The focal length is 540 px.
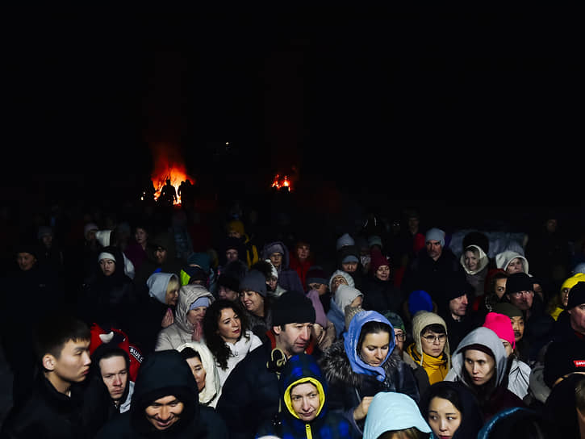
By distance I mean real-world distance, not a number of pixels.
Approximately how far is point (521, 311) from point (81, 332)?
142 inches

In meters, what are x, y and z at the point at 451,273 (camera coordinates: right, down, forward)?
(1.89, 0.64, 6.41)

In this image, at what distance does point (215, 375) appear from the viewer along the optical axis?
395 cm

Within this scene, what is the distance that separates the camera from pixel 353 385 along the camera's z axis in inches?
137

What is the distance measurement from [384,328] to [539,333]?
1990mm

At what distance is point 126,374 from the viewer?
376 cm

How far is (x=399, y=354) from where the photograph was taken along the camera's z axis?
4323mm

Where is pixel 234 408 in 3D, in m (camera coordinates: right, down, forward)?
(-0.37, 1.22, 3.50)

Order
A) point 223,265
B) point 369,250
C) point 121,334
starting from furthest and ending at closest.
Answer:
point 369,250 → point 223,265 → point 121,334

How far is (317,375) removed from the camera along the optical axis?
3.02 meters

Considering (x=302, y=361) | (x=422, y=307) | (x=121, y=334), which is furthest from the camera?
(x=422, y=307)

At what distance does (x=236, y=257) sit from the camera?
742 cm

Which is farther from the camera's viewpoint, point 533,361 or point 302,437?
point 533,361

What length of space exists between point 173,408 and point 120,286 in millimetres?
3483

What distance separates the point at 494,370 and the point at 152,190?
54.0ft

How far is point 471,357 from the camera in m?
3.52

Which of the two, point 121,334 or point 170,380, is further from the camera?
point 121,334

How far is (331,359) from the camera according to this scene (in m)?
3.64

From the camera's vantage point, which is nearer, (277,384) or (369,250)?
(277,384)

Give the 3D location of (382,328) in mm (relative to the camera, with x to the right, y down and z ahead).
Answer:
(596, 727, 3590)

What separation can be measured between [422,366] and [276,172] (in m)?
21.2

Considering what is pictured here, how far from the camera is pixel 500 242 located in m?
9.58

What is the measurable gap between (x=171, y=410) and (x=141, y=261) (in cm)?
536
